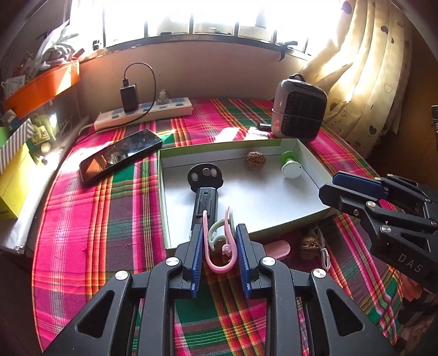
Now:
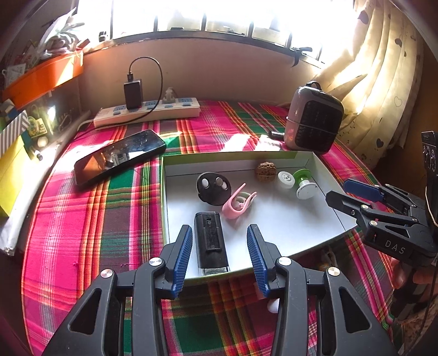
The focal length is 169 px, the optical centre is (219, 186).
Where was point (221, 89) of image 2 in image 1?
[211, 88]
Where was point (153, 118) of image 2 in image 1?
[149, 119]
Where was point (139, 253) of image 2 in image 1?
[141, 234]
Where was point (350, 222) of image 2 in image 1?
hidden
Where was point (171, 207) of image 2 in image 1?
[168, 193]
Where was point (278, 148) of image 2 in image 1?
[266, 138]
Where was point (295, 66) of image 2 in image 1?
[282, 60]
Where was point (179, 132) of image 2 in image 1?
[174, 129]
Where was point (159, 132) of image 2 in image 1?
[155, 131]
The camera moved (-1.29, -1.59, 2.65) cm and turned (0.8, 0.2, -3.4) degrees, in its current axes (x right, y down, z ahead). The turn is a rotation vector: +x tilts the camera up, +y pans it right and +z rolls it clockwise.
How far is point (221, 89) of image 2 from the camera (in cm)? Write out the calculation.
Same point in image 1: (211, 88)
Lens distortion: too large to triangulate
Depth by eye ≈ 46.6 cm
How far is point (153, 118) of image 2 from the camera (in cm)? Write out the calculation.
Same point in image 1: (149, 119)
Lens distortion: too large to triangulate
Depth by eye ≈ 33.6 cm
